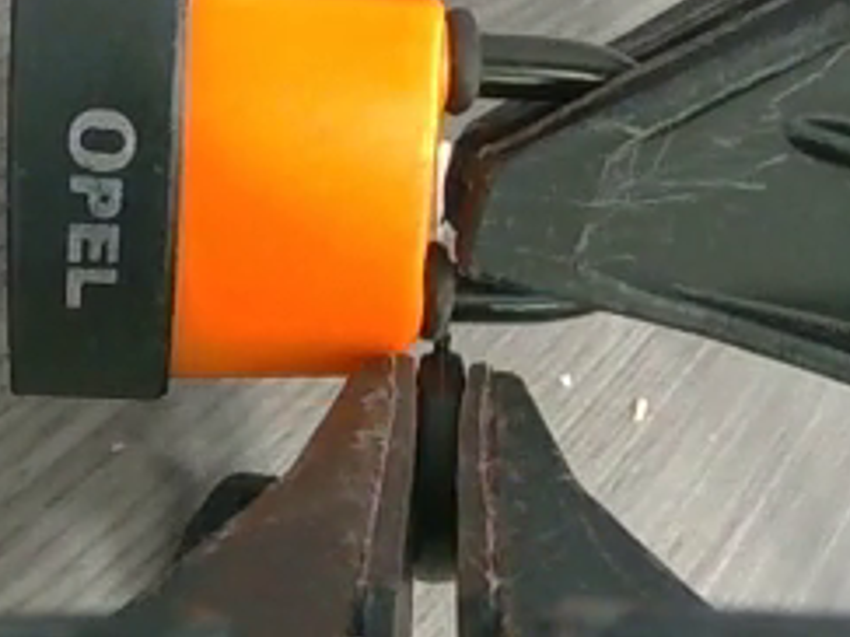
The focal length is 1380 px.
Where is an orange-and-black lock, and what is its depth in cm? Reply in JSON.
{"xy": [222, 124], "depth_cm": 13.0}
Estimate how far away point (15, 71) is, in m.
0.12
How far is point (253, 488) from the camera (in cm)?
17.7
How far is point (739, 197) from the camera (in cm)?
14.0
